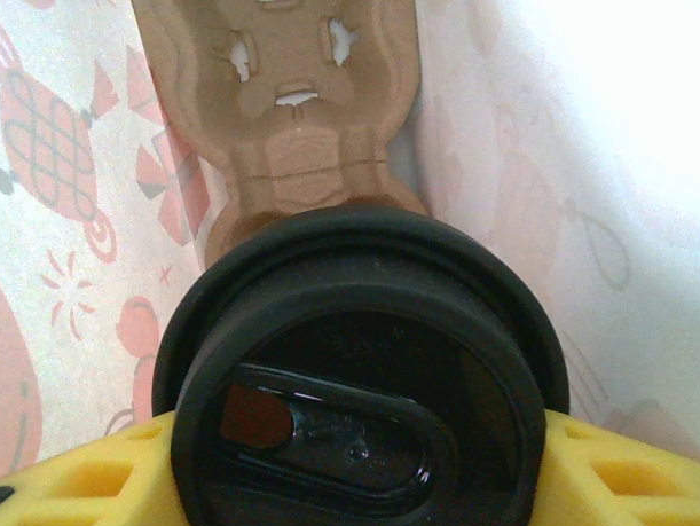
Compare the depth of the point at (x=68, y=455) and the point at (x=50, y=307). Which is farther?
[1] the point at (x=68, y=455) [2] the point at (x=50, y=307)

[2] the point at (x=50, y=307)

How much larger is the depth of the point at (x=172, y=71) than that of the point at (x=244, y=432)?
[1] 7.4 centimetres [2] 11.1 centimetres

[2] 11.1 centimetres

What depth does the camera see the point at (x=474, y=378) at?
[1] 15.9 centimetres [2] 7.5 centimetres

[2] 7.5 centimetres

